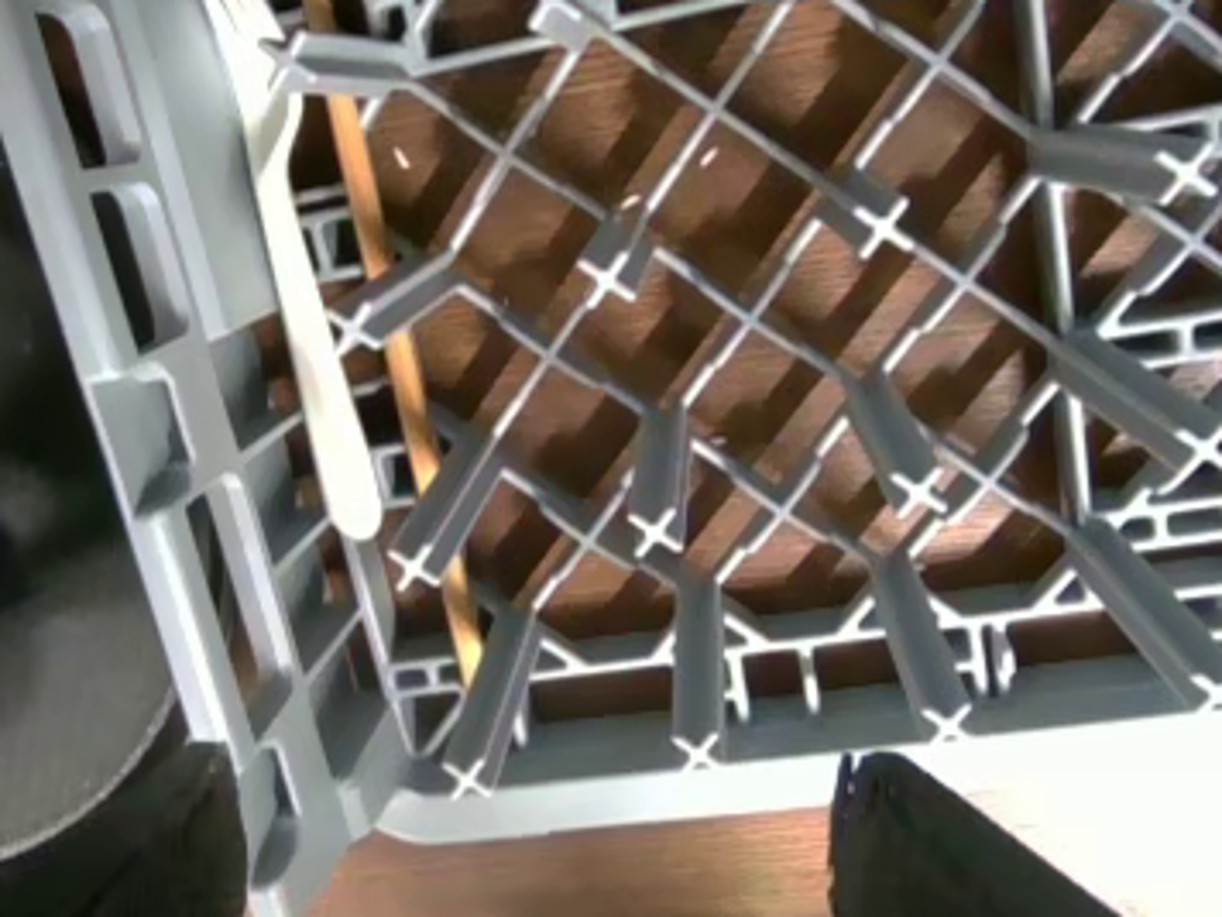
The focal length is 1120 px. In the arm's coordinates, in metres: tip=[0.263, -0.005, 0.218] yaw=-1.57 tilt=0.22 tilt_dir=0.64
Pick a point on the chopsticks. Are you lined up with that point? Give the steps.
Chopsticks: pixel (396, 369)
Where the gripper would land: (649, 326)
Offset right in the image ≈ -0.067 m
Offset up in the image ≈ -0.010 m
Image right, in the arm's axes = (cos(yaw), sin(yaw)) = (cos(-1.57), sin(-1.57)) = (0.001, -1.000)
Image up, in the arm's axes = (-sin(yaw), cos(yaw)) = (1.000, 0.001)
Move = offset right × image right + offset up × image up = -0.067 × (0.001, -1.000) + (-0.010) × (1.000, 0.001) = (-0.010, 0.067) m
New position = tip + move = (0.263, -0.005) + (-0.010, 0.067) = (0.253, 0.062) m
Distance to move = √((-0.010)² + 0.067²) = 0.068 m
Lined up (within 0.02 m)? 0.068 ≥ 0.02, so no
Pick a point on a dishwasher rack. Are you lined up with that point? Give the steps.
Dishwasher rack: pixel (894, 437)
Where the gripper would land: (649, 326)
Offset right in the image ≈ 0.059 m
Offset up in the image ≈ -0.014 m
Image right, in the arm's axes = (cos(yaw), sin(yaw)) = (cos(-1.57), sin(-1.57)) = (0.001, -1.000)
Image up, in the arm's axes = (-sin(yaw), cos(yaw)) = (1.000, 0.001)
Move = offset right × image right + offset up × image up = 0.059 × (0.001, -1.000) + (-0.014) × (1.000, 0.001) = (-0.014, -0.059) m
New position = tip + move = (0.263, -0.005) + (-0.014, -0.059) = (0.249, -0.064) m
Distance to move = √((-0.014)² + (-0.059)²) = 0.061 m
Lined up (within 0.02 m)? 0.061 ≥ 0.02, so no
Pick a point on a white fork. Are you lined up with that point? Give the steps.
White fork: pixel (283, 269)
Where the gripper would land: (649, 326)
Offset right in the image ≈ -0.096 m
Offset up in the image ≈ 0.017 m
Image right, in the arm's axes = (cos(yaw), sin(yaw)) = (cos(-1.57), sin(-1.57)) = (0.001, -1.000)
Image up, in the arm's axes = (-sin(yaw), cos(yaw)) = (1.000, 0.001)
Move = offset right × image right + offset up × image up = -0.096 × (0.001, -1.000) + 0.017 × (1.000, 0.001) = (0.017, 0.096) m
New position = tip + move = (0.263, -0.005) + (0.017, 0.096) = (0.280, 0.091) m
Distance to move = √(0.017² + 0.096²) = 0.097 m
Lined up (within 0.02 m)? 0.097 ≥ 0.02, so no
